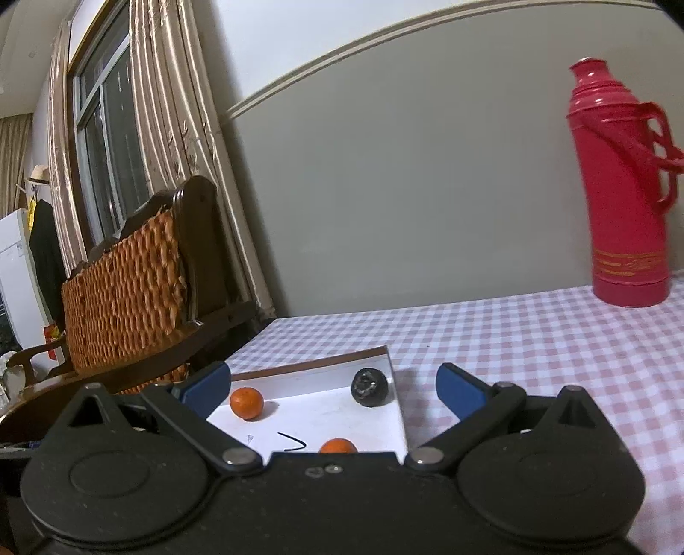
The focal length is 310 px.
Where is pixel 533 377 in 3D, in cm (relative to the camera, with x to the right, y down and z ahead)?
(20.8, 9.2, 27.7)

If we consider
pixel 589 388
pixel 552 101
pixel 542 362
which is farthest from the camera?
pixel 552 101

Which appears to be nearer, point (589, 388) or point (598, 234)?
point (589, 388)

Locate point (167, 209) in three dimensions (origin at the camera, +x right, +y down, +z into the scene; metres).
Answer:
(-0.411, -0.198, 0.699)

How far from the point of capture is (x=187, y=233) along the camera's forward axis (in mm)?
650

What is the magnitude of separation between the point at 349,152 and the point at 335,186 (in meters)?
0.078

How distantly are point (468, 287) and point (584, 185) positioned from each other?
11.24 inches

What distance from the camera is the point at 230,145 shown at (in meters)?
0.721

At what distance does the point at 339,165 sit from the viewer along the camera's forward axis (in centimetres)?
60.6

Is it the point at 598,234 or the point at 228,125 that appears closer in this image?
the point at 598,234

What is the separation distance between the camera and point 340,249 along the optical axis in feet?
2.180

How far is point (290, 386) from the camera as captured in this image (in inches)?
14.97

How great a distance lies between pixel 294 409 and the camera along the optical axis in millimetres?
357

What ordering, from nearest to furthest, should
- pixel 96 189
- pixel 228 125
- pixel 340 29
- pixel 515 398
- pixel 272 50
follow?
1. pixel 515 398
2. pixel 340 29
3. pixel 272 50
4. pixel 228 125
5. pixel 96 189

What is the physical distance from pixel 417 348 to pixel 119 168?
154.7cm

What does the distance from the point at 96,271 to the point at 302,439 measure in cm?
114.4

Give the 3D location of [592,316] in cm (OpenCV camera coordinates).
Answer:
(35.2, 3.7, 32.8)

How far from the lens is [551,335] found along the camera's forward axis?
1.100ft

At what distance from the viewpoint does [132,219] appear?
845 millimetres

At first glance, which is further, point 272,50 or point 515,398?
point 272,50

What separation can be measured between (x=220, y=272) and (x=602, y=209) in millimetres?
756

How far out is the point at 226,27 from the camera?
0.637 metres

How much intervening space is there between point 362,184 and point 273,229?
248 millimetres
